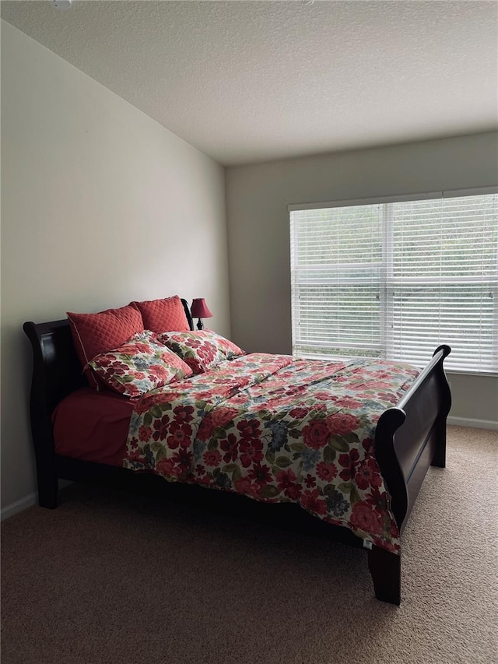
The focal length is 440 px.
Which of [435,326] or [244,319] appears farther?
[244,319]

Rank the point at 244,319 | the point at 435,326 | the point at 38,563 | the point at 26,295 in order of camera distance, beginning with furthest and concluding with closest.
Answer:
the point at 244,319 > the point at 435,326 > the point at 26,295 > the point at 38,563

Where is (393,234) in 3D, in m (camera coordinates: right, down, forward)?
(1.37, -0.93, 4.15)

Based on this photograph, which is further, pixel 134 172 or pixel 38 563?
pixel 134 172

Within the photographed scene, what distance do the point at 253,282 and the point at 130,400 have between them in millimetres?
2669

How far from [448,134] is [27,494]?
425 cm

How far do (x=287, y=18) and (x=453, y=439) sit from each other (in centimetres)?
323

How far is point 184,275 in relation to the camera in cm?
411

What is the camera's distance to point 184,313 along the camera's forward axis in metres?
3.69

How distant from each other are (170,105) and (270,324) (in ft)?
7.77

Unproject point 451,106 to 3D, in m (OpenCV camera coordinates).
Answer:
(1.51, -1.68, 3.24)

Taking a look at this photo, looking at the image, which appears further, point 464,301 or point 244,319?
point 244,319

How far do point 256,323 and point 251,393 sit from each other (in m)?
2.44

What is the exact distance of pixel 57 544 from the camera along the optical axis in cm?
223

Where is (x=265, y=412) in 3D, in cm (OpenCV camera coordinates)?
(8, 39, 210)

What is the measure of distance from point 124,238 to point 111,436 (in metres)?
1.62

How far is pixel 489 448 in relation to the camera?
11.1ft

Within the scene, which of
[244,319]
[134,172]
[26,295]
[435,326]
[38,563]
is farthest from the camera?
[244,319]

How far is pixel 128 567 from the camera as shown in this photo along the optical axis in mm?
2049

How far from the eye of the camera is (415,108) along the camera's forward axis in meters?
3.29

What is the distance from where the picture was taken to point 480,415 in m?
3.90

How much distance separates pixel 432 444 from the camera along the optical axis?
2.81 metres

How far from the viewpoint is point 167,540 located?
7.38 ft
